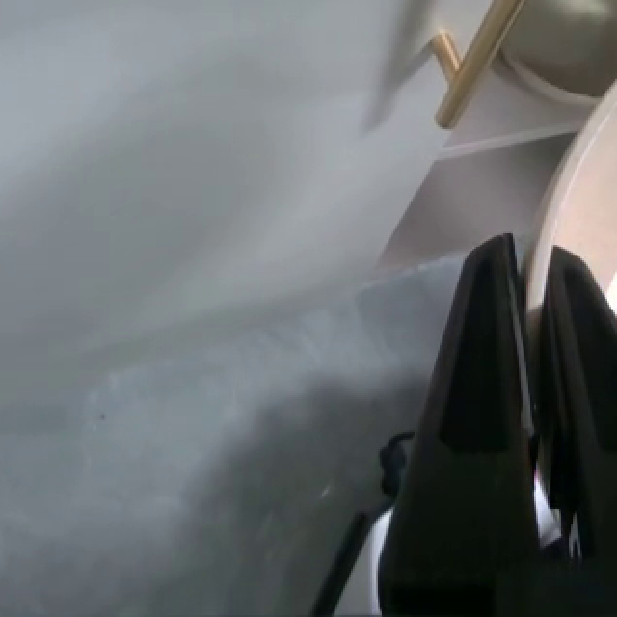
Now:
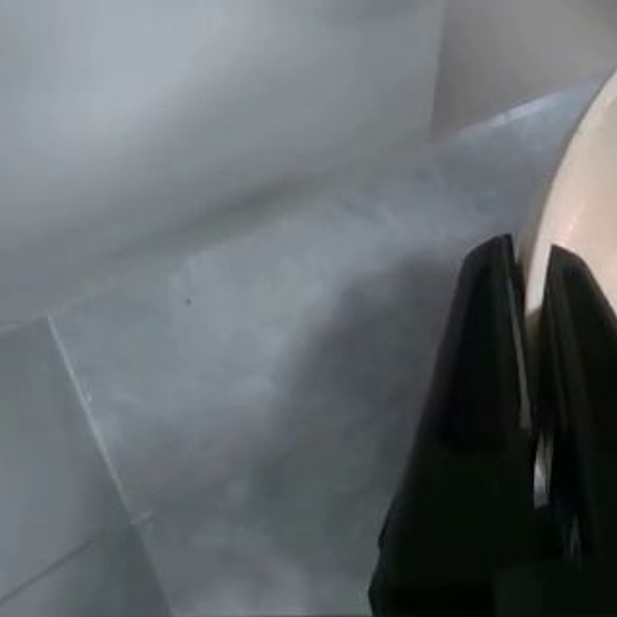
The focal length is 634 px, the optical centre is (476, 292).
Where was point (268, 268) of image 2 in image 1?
[189, 388]
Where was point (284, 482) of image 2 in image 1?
[179, 608]
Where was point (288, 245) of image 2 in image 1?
[211, 367]
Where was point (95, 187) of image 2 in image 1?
[113, 294]
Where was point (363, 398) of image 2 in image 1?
[270, 518]
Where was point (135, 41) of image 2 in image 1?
[234, 190]
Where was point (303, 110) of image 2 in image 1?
[294, 248]
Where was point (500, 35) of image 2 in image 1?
[422, 203]
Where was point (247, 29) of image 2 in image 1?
[301, 189]
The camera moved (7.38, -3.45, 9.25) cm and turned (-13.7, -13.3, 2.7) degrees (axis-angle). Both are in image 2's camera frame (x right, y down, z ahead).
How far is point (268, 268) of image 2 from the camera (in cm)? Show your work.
Match in image 1: (189, 388)
Lens distortion: small
With the camera's turn undone = (189, 388) rotated by (13.7, 13.3, -2.7) degrees = (355, 243)
Shift in x = 355 - 268 = 87 px
Pixels from centre = 355 - 476 = -121 px
Depth = (focal length · move right - pixels from centre · move ahead) / shift = (634 · 7.38 - (-121) · 9.25) / 87 = (4678.92 - (-1119.25)) / 87 = 5798.17 / 87 = 66.6 cm
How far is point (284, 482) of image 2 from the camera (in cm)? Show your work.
Match in image 1: (179, 608)
Lens distortion: small
With the camera's turn undone = (179, 608) rotated by (13.7, 13.3, -2.7) degrees = (369, 429)
Shift in x = 369 - 284 = 85 px
Pixels from centre = 369 - 476 = -107 px
Depth = (focal length · move right - pixels from centre · move ahead) / shift = (634 · 7.38 - (-107) · 9.25) / 85 = (4678.92 - (-989.75)) / 85 = 5668.67 / 85 = 66.7 cm
